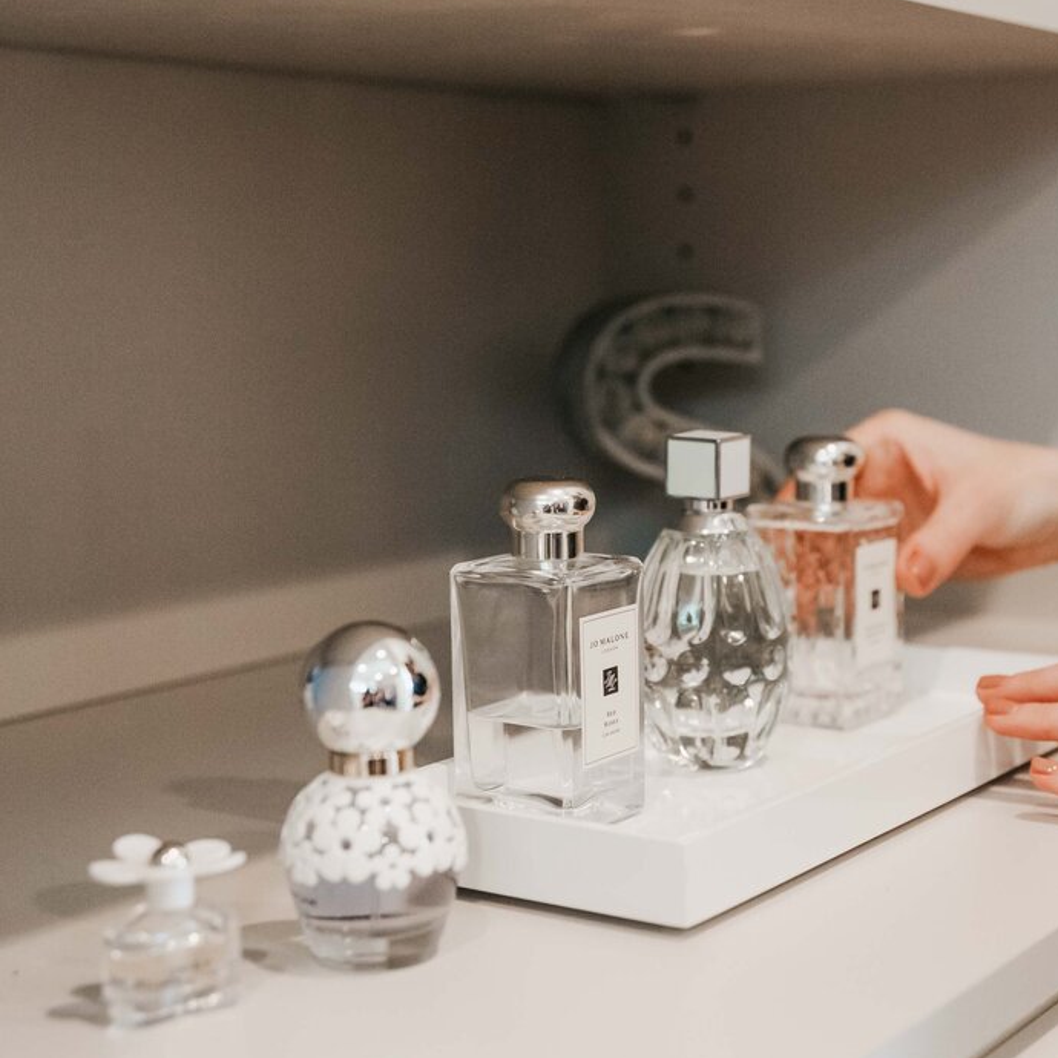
To fit around the silver bottle cap at column 370, row 696, the fingers should spread forty-six millimetres.
The estimated depth of the white flower cap at column 166, row 865 from the camera is nine hundred thirty-nine millimetres.
Measured along its longest side, the white flower cap at column 166, row 865 is about forty-nine millimetres.
To fit around the perfume bottle at column 374, row 807, the fingers should spread fifty-four millimetres.
To grasp the jo malone perfume bottle at column 549, row 664, the gripper must open about sixty-seven millimetres.
